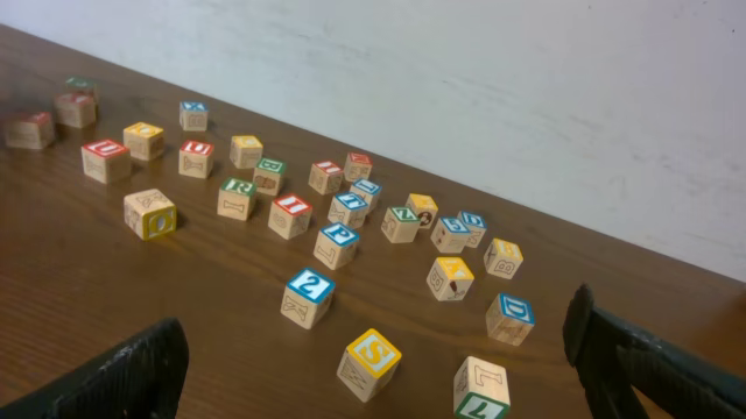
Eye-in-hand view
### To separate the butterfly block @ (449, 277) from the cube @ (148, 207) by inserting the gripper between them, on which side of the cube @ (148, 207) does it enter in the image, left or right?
Right.

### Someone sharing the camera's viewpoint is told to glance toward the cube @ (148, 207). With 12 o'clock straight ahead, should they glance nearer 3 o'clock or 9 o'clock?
9 o'clock.

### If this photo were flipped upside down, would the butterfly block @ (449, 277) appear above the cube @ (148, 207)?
Yes.

